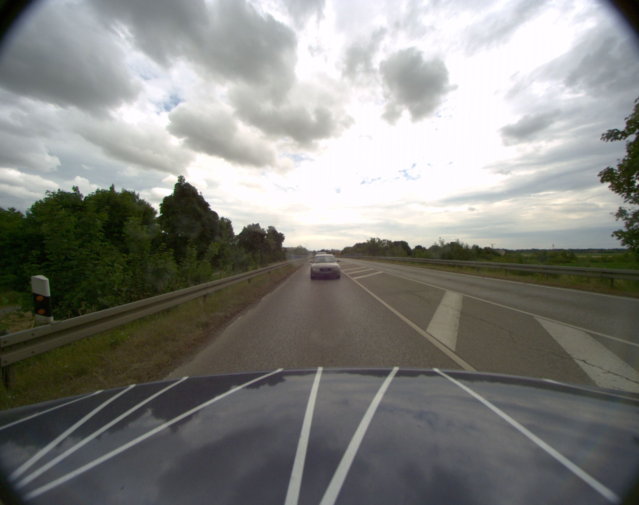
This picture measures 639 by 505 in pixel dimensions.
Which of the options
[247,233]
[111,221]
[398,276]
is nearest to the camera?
[398,276]

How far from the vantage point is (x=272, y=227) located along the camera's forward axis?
47.7 metres

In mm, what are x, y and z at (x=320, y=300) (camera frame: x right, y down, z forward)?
(-1, 1583, 7870)

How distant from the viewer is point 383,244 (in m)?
55.2

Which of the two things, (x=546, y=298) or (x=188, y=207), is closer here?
(x=546, y=298)

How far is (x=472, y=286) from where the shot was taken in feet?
31.8

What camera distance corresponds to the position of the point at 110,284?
5.02m

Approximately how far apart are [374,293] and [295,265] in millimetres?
16872

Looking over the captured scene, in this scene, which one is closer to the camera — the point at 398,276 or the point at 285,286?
the point at 285,286

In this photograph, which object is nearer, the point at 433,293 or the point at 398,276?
the point at 433,293

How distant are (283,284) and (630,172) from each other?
531 inches

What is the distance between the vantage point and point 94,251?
16.3 feet

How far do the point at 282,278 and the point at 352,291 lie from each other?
5506mm

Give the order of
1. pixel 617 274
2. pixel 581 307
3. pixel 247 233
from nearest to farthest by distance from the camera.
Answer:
pixel 581 307 → pixel 617 274 → pixel 247 233

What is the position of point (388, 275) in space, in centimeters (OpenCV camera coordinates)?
(451, 136, 1488)

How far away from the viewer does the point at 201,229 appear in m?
15.9

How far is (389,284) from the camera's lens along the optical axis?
11.0m

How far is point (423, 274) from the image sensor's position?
49.5ft

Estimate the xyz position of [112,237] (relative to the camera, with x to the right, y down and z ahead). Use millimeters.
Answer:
(-17731, -1449, 19077)

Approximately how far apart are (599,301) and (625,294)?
1.43 meters

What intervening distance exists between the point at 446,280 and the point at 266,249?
118 ft

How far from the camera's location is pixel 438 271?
16442 mm

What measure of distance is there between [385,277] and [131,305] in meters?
11.9
